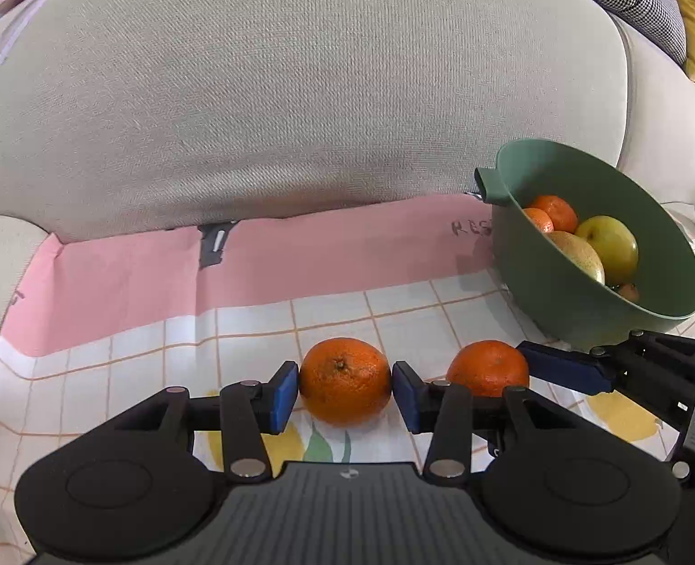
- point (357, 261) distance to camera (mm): 247
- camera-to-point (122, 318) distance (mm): 205
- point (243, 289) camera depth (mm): 221
